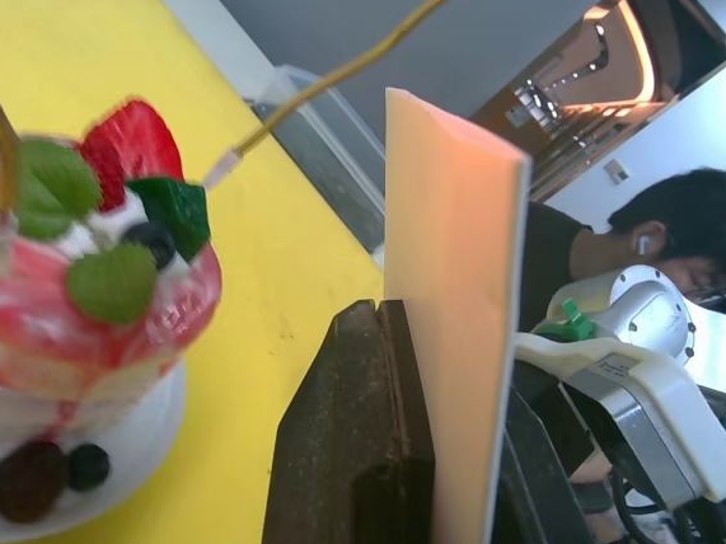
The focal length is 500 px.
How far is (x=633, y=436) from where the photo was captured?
0.508 ft

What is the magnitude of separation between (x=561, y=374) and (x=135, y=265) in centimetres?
15.4

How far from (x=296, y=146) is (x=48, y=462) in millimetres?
433

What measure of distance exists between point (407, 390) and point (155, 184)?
0.331 ft

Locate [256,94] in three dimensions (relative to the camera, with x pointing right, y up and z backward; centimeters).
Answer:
(-11.9, 19.6, -55.3)

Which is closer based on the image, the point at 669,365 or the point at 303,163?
the point at 669,365

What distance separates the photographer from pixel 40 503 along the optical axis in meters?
0.128

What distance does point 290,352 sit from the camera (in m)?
0.281

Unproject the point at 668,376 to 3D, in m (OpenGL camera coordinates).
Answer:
(0.093, -0.032, -0.155)

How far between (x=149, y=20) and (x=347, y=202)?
24.4cm

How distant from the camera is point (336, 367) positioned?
2.63 inches

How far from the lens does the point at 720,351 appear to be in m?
0.242

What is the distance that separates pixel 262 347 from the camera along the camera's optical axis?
0.871 ft

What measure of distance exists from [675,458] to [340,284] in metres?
0.264

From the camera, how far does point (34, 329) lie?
10.4 cm

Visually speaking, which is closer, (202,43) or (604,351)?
(604,351)

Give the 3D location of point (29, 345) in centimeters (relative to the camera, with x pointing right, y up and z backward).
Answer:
(-7.1, -1.6, -10.4)

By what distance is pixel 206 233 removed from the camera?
143mm

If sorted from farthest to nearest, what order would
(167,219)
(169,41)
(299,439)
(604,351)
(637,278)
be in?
(169,41)
(637,278)
(604,351)
(167,219)
(299,439)

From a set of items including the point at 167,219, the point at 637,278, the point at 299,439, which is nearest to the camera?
the point at 299,439

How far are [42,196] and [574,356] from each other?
17.6cm

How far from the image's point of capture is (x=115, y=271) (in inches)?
4.41

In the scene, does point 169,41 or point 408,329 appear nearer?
point 408,329
